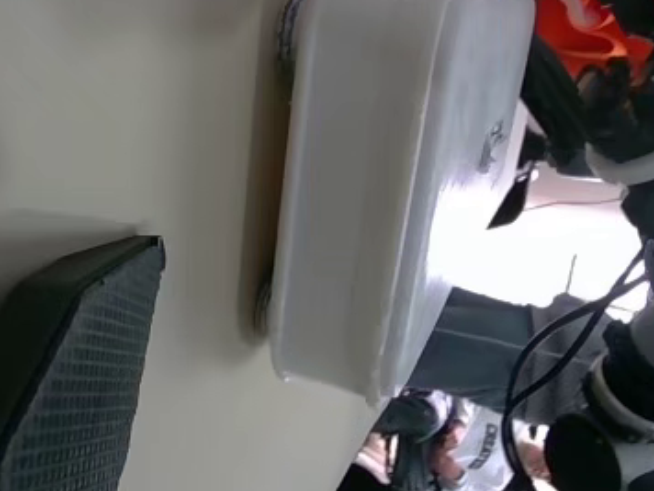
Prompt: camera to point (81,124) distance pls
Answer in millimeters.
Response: 87

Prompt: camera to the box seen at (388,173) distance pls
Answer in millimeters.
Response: 112

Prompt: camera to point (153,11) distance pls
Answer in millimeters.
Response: 91

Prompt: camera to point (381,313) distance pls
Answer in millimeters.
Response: 123

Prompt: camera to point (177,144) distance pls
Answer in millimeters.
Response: 104

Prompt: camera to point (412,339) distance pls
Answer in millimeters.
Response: 128

